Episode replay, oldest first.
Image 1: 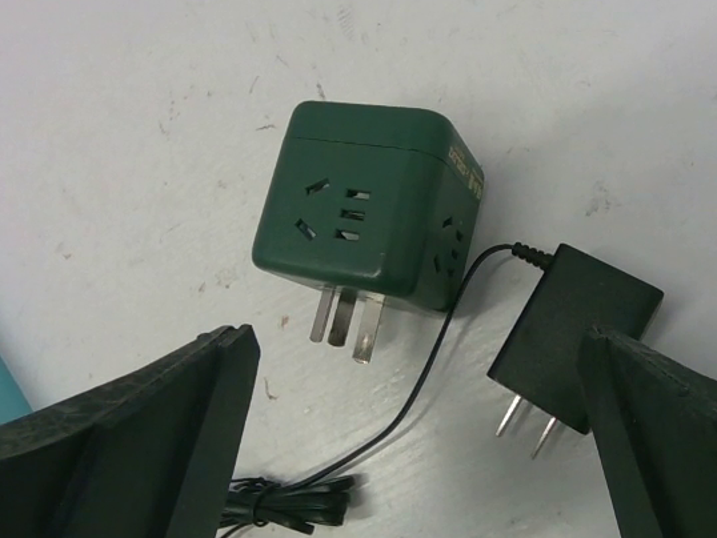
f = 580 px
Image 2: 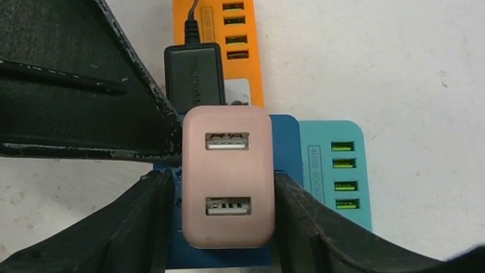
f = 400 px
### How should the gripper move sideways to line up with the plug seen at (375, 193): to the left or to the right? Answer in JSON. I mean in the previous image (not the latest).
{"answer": "left"}

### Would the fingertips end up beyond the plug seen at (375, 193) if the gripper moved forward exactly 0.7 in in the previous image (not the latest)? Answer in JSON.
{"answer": false}

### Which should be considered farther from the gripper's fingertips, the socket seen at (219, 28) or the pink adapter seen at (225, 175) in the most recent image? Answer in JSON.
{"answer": "socket"}

